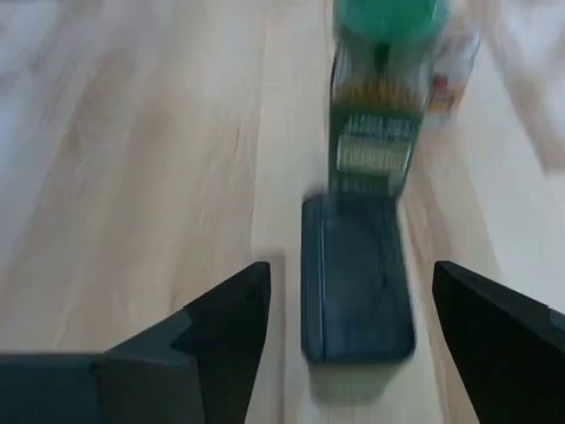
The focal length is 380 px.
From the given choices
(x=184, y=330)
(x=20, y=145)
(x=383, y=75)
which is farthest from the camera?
(x=20, y=145)

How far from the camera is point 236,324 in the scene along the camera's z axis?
0.076 m

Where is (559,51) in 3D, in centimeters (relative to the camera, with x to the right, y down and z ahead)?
(22.2, -13.0, 28.3)

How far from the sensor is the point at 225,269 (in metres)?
0.207

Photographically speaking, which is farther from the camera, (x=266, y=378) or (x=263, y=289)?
(x=266, y=378)

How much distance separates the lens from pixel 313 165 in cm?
24.1

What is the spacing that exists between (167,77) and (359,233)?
0.793 ft

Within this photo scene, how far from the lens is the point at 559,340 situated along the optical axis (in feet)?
0.190

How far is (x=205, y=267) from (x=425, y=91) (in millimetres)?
140

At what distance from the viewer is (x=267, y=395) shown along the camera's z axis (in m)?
0.171

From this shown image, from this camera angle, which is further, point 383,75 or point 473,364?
point 383,75

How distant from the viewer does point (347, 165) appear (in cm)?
19.3

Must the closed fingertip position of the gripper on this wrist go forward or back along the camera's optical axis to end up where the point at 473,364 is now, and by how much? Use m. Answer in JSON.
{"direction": "back", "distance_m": 0.026}

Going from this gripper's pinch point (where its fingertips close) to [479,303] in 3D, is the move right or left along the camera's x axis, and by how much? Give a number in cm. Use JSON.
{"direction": "right", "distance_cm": 2.0}

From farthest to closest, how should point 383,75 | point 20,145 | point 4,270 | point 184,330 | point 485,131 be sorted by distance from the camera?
point 20,145
point 485,131
point 4,270
point 383,75
point 184,330

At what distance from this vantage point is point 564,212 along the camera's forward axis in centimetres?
20.5

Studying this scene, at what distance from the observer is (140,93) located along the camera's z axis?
0.294 metres

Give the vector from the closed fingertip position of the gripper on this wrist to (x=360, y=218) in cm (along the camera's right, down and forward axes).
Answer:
(0.3, -1.8, 1.3)

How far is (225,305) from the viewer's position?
0.078 metres

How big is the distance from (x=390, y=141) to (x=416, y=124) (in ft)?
0.047

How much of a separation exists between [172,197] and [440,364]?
0.174 meters

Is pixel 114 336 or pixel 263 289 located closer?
pixel 263 289

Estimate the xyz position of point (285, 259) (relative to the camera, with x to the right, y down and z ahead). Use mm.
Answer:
(2, 26, 207)

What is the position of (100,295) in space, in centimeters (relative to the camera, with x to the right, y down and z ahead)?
(-9.3, 4.3, 20.6)

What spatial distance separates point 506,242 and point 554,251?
26 mm

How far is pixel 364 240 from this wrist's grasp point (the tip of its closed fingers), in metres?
0.014

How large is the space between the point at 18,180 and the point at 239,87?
15.5 centimetres
